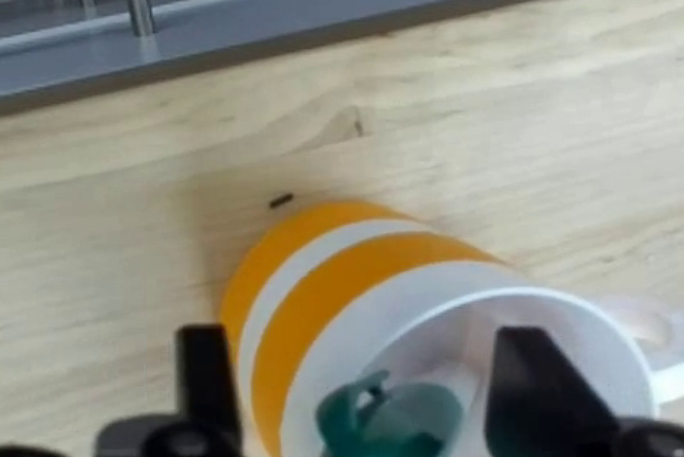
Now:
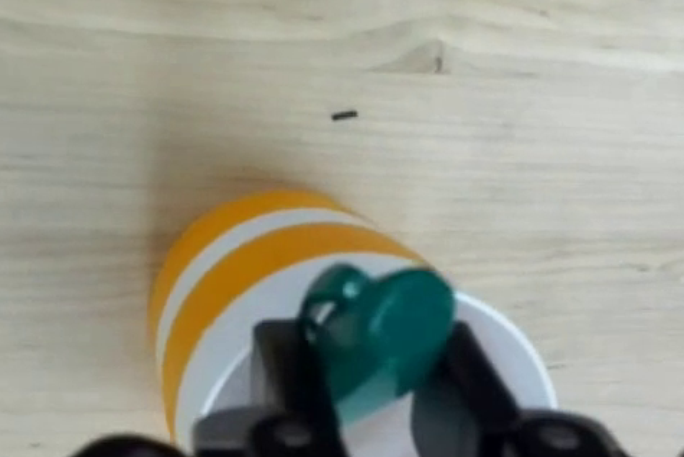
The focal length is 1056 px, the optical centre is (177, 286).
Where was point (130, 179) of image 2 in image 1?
[92, 314]
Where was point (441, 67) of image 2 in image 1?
[362, 130]
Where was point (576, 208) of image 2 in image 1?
[529, 222]
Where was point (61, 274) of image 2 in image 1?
[50, 417]
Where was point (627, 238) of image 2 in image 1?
[586, 236]
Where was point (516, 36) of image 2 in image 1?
[426, 82]
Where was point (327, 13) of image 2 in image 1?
[238, 112]
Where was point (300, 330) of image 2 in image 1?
moved
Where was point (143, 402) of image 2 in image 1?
out of view
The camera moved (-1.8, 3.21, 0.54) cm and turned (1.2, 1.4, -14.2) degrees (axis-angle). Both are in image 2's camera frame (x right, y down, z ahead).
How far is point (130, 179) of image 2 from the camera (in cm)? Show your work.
Match in image 1: (92, 314)
Lens distortion: small
Without the rotation = (92, 314) rotated by (-1.2, -1.4, 14.2) degrees = (59, 311)
Shift in y = 311 - 179 = 132 px
Pixels from centre = 311 - 286 = 25 px
Depth = (focal length × move down - pixels from centre × move ahead) / shift = (1056 × 3.21 - 25 × 0.54) / 132 = (3389.76 - 13.5) / 132 = 3376.26 / 132 = 25.6 cm
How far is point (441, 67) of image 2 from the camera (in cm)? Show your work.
Match in image 1: (362, 130)
Lens distortion: small
Without the rotation = (362, 130) rotated by (-1.2, -1.4, 14.2) degrees = (365, 200)
Shift in y = 200 - 67 = 133 px
Pixels from centre = 200 - 286 = -86 px
Depth = (focal length × move down - pixels from centre × move ahead) / shift = (1056 × 3.21 - (-86) × 0.54) / 133 = (3389.76 - (-46.44)) / 133 = 3436.2 / 133 = 25.8 cm
